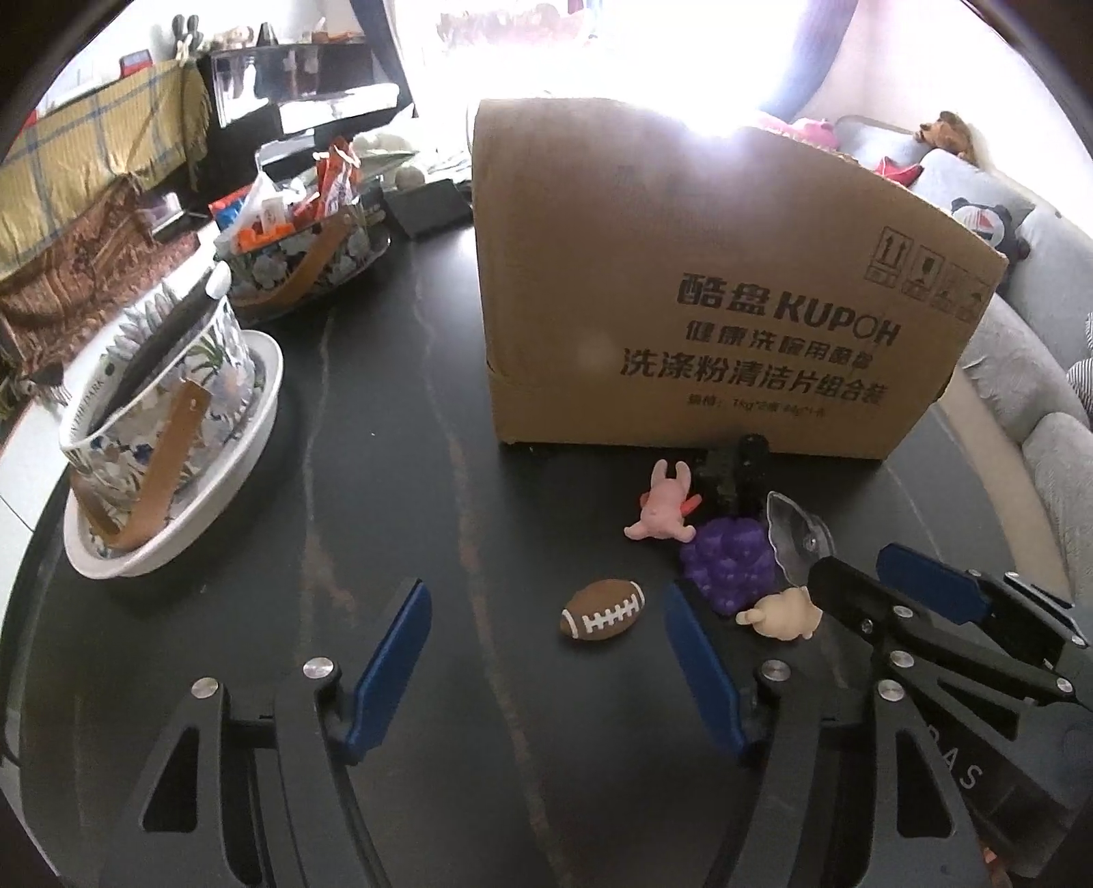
closer to camera: the toy football or the white dish? Use a full sentence. Depth-wise, of the toy football and the white dish, the nearer is the toy football.
At what distance from the camera does the tall cardboard box appear? Answer in m. Use a full sentence. The range from the camera to the tall cardboard box is 0.122 meters.
width check, the toy football vs 0.04 meters: is it wider
Return a boolean. false
